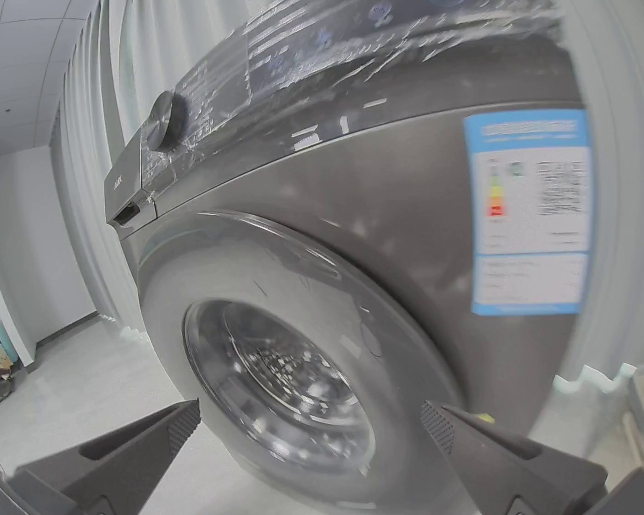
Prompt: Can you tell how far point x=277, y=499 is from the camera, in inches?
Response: 17.1 inches.

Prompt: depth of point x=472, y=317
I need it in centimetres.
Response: 13.3 centimetres.

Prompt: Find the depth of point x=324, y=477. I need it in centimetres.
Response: 30.3 centimetres.

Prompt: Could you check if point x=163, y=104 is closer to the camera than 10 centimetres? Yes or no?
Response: No.

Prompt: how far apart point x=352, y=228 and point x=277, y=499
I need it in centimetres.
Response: 72.6 centimetres.

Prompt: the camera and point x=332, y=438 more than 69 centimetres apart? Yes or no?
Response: No.

